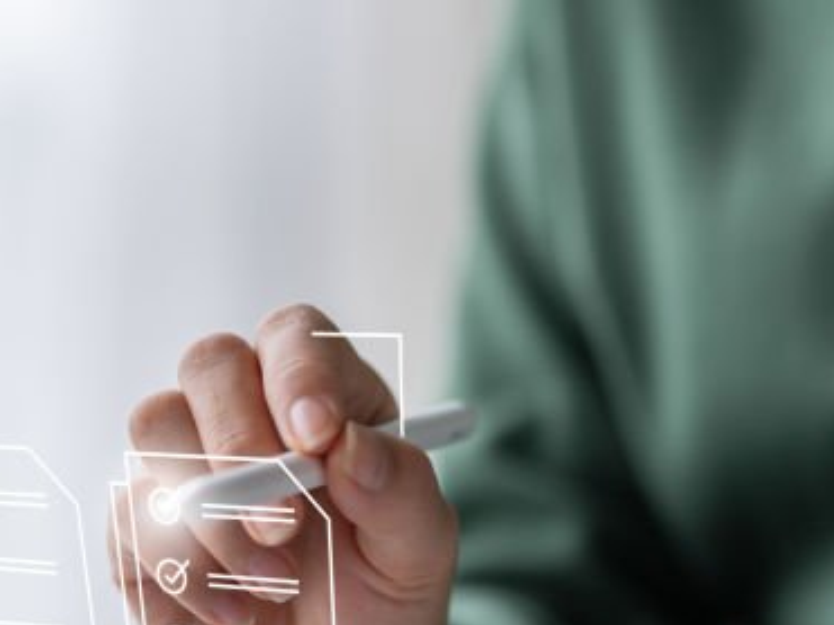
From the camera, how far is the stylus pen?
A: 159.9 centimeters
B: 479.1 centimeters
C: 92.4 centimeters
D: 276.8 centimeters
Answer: C
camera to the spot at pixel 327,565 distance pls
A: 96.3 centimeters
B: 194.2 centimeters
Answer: A
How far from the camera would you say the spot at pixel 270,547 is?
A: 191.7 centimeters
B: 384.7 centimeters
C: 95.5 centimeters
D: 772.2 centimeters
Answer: C
